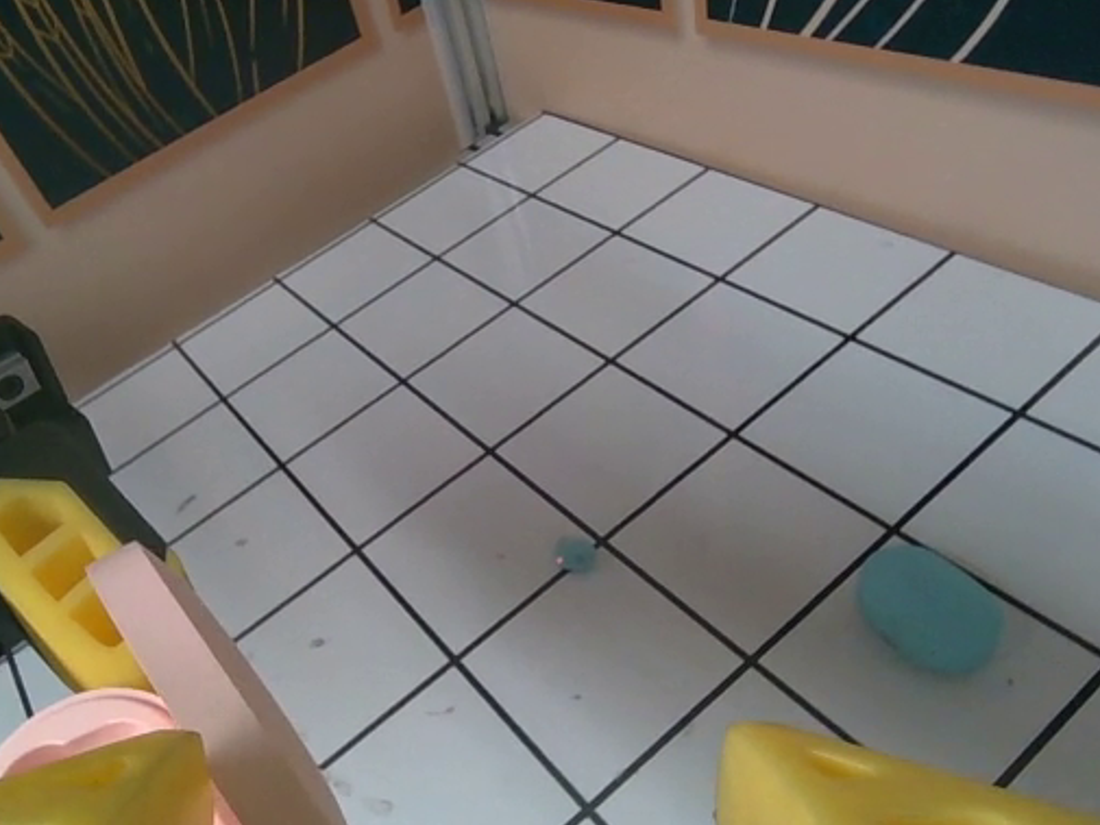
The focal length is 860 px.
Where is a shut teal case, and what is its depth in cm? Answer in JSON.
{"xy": [926, 608], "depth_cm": 36.0}
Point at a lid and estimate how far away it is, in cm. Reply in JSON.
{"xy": [218, 730], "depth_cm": 9.8}
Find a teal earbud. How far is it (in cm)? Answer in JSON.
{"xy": [576, 556], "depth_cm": 44.9}
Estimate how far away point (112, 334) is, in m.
0.744
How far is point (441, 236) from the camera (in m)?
0.704
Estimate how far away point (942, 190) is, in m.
0.522
